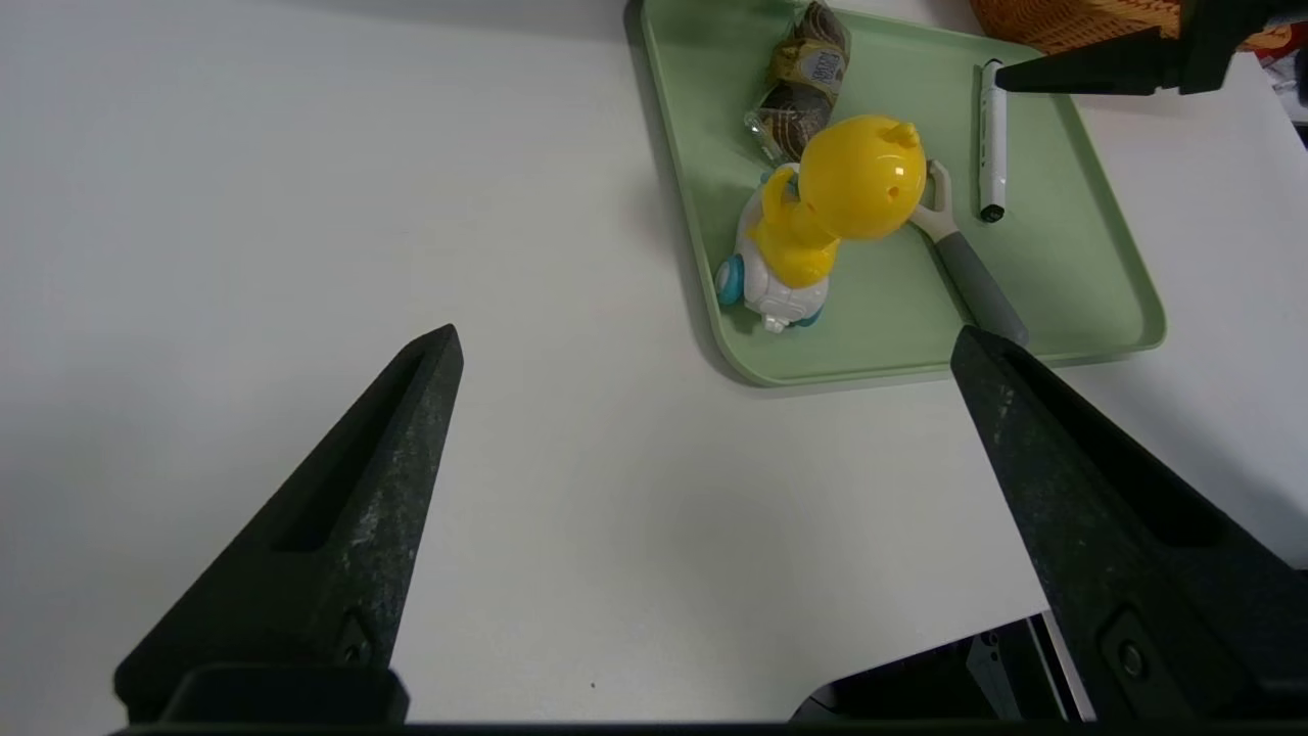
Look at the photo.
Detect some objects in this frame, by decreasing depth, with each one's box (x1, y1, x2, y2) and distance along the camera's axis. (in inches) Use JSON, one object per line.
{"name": "white marker", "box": [979, 59, 1008, 223], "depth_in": 19.4}
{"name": "green tray", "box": [643, 0, 1165, 385], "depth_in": 19.1}
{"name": "gray handled peeler", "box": [910, 159, 1029, 346], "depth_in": 16.0}
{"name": "brown snack package", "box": [745, 0, 849, 166], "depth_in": 15.7}
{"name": "yellow toy figure", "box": [715, 114, 927, 333], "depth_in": 10.6}

